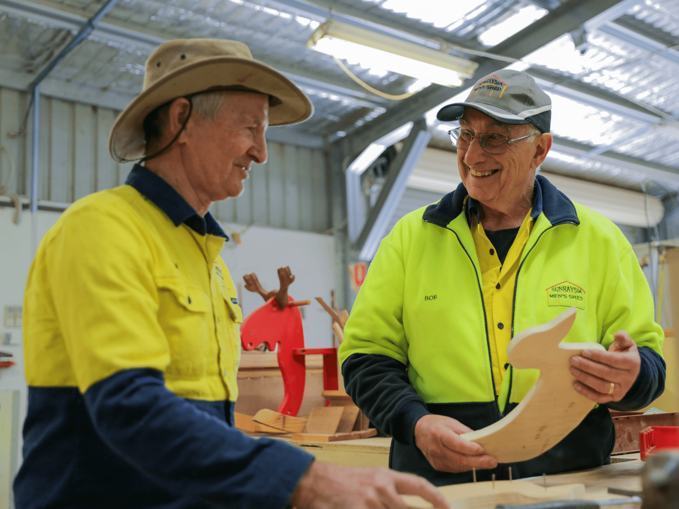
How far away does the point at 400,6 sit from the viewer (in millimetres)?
4927

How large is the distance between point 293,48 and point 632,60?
297cm

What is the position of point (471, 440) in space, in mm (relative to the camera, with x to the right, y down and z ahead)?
(272, 384, 1290)

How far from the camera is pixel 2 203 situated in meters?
5.52

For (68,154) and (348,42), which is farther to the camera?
(68,154)

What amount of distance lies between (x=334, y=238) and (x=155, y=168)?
20.5ft

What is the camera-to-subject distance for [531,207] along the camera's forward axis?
5.74 feet

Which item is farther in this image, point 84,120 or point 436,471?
point 84,120

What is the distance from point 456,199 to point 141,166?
88cm

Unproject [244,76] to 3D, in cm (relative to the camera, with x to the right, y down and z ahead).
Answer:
(-19, -36, 126)

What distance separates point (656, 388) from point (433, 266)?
1.97 feet

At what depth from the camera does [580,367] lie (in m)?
1.24

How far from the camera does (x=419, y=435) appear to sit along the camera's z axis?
1409 mm

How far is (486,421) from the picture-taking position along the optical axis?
1.47m

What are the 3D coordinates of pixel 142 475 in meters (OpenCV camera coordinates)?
(-0.32, 0.36, 1.03)

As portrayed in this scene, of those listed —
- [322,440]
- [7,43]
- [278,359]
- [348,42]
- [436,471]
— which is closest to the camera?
[436,471]

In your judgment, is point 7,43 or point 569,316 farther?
point 7,43

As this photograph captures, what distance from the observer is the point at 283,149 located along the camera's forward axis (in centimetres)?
744

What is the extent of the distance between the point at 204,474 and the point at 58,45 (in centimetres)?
550

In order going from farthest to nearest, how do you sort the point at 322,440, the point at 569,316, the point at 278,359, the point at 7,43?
the point at 7,43 → the point at 278,359 → the point at 322,440 → the point at 569,316

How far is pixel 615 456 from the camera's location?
1.86m

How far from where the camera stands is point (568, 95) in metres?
6.00

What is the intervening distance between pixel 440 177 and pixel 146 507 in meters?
6.51
